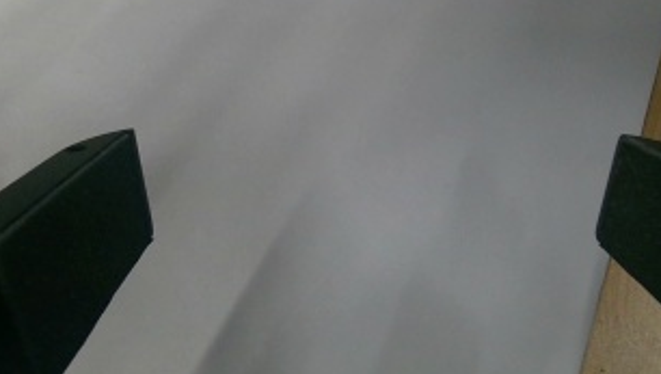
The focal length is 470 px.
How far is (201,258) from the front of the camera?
0.138 meters

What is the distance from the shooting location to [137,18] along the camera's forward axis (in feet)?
0.631

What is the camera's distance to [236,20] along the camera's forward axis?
0.621 ft

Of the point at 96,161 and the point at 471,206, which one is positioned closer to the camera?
the point at 96,161

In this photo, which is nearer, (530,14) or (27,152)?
(27,152)

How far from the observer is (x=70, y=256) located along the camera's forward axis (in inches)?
2.81

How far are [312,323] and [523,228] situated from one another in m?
0.067

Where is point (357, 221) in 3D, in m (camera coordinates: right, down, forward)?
(0.008, 0.010, 0.141)

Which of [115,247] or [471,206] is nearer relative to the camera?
[115,247]

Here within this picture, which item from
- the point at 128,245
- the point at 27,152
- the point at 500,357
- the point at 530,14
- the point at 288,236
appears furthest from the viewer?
the point at 530,14

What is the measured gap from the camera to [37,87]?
175mm

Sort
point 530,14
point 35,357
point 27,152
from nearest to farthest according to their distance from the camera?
point 35,357
point 27,152
point 530,14

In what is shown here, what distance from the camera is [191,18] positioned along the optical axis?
0.191 metres

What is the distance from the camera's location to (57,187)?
0.070 metres

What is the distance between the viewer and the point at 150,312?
130 mm

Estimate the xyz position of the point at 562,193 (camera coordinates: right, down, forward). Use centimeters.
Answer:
(7.1, 0.2, 14.2)

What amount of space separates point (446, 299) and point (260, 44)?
0.118m

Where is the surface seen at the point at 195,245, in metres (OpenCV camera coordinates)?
(-0.040, 0.017, 0.140)

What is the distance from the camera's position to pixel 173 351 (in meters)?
0.125

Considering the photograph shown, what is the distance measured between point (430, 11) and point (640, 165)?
12.6 cm

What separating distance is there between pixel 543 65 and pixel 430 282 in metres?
0.096

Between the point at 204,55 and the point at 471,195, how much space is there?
0.113 m

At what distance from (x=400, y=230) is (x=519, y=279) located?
0.035 metres
